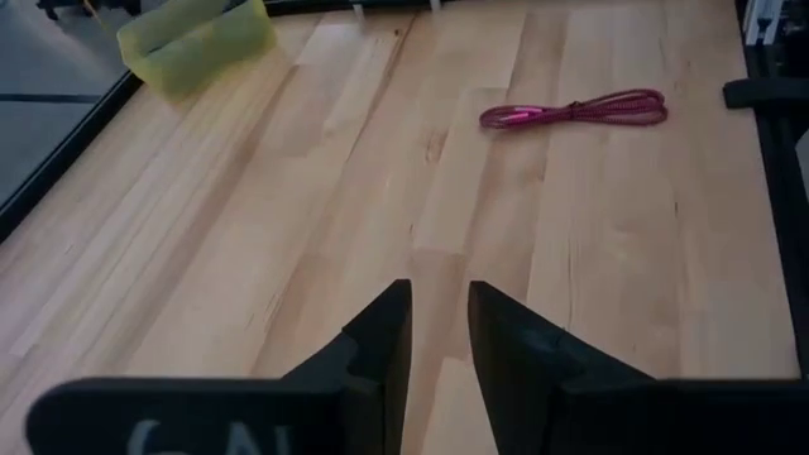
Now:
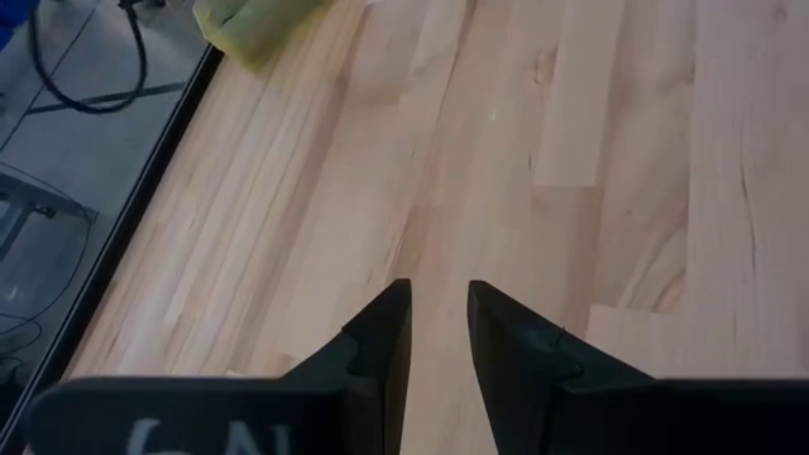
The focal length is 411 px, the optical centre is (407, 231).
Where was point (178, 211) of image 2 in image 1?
[59, 232]
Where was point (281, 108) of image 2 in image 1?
[193, 143]
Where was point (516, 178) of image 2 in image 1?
[398, 240]
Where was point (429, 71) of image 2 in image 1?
[338, 134]
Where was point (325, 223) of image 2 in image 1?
[217, 261]
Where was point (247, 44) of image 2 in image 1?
[169, 78]
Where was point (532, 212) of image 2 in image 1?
[407, 272]
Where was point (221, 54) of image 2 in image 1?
[141, 82]
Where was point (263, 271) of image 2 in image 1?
[142, 303]
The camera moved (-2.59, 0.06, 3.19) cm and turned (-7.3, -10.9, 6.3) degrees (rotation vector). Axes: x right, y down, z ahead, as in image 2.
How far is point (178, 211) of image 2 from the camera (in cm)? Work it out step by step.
Match in image 1: (59, 232)
Lens distortion: small
Corrected for the turn = (59, 232) rotated by (7.3, 10.9, -6.3) degrees = (174, 212)
Shift in x = 174 - 178 = -4 px, too small to triangulate
Estimated depth: about 48.3 cm
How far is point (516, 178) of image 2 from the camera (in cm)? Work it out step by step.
Match in image 1: (398, 240)
Lens distortion: small
Corrected for the turn = (398, 240) rotated by (7.3, 10.9, -6.3) degrees = (475, 184)
Shift in x = 475 - 516 = -41 px
Pixels from centre = 475 - 407 = 68 px
Depth = (focal length * move right - pixels from centre * move ahead) / shift = (411 * (-2.59) - 68 * 3.19) / (-41) = (-1064.49 - 216.92) / (-41) = -1281.41 / (-41) = 31.3 cm
